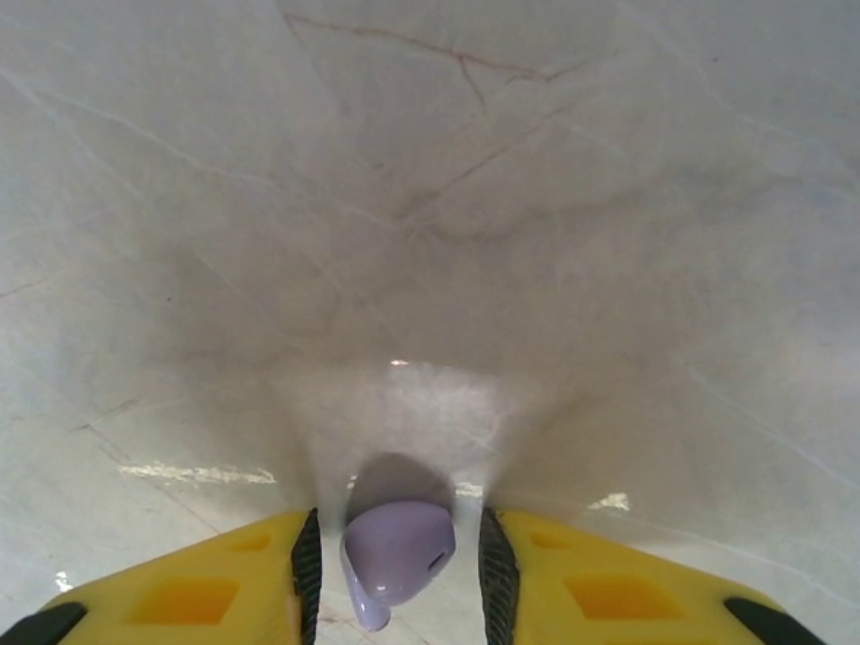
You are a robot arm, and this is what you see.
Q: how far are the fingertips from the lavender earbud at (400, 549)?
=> That's about 0.6 centimetres.
